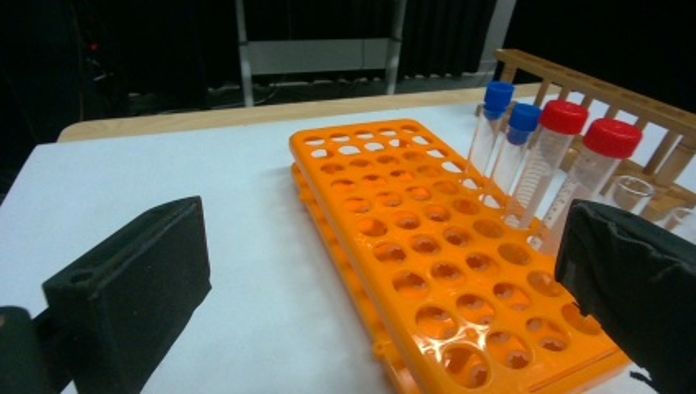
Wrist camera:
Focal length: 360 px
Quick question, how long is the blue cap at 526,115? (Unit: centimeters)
2.1
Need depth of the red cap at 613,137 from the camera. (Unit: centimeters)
15.5
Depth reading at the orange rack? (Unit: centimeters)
15.8
